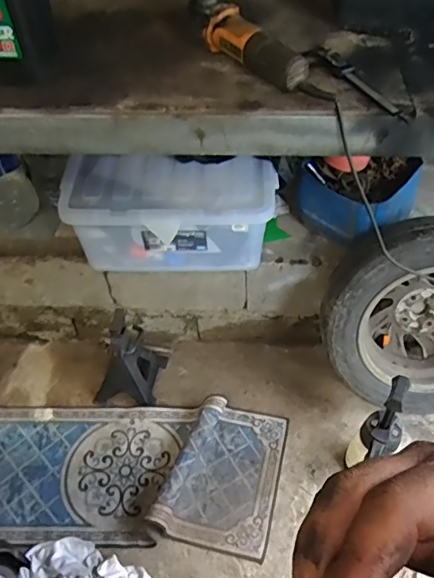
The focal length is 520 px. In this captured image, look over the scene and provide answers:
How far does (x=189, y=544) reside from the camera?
1.32 m

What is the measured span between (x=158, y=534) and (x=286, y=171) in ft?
3.27

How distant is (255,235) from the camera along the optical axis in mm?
1356

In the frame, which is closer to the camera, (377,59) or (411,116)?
(411,116)

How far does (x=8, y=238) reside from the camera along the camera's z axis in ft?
5.11

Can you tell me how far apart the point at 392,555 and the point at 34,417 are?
1.59 meters

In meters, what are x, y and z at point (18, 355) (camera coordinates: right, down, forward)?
(-0.667, 0.224, 1.759)

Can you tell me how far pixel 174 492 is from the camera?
4.291 feet

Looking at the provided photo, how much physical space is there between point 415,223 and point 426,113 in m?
0.54

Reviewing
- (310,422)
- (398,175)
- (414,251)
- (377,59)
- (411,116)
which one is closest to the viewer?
(411,116)

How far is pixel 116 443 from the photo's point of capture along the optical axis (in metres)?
1.51

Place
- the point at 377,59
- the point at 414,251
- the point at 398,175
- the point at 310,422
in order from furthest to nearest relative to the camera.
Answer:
the point at 310,422
the point at 398,175
the point at 414,251
the point at 377,59

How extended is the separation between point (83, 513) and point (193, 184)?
3.000 feet

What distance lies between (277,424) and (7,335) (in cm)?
96.5

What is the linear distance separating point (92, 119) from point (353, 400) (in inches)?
44.08

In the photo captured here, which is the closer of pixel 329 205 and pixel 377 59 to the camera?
pixel 377 59

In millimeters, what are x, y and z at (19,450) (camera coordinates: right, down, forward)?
(-575, 471, 1517)

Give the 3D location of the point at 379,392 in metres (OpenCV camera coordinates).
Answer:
(0.456, 0.291, 1.435)

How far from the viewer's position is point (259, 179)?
4.261 ft

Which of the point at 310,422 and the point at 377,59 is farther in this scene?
the point at 310,422

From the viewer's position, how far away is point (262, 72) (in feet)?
2.78

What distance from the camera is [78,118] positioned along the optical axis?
84.6 centimetres

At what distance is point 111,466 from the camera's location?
146.5 cm
